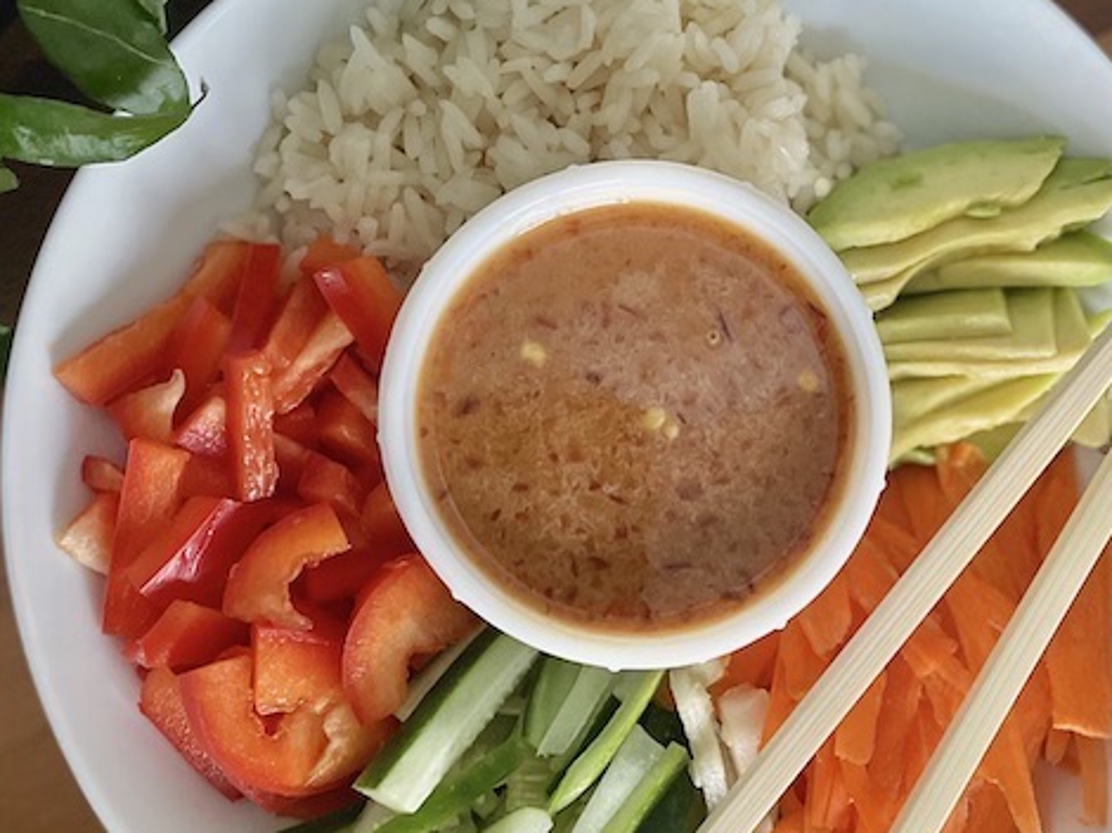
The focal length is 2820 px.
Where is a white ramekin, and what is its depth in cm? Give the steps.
Position in the image: (602, 195)
Opposite edges: (564, 171), (715, 654)
Size in pixels = √((715 - 564)² + (654 - 171)²) = 506 px
True size ≈ 7.4 cm
Distance from the camera = focal length × true size / size in pixels = 2820 × 7.4 / 506 = 41.2 cm
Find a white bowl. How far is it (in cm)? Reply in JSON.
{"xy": [931, 91], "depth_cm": 45.5}
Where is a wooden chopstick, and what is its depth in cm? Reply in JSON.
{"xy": [923, 815], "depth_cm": 39.2}
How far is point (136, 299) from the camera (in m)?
0.438
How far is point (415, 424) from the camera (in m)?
0.417
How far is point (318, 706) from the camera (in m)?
0.421
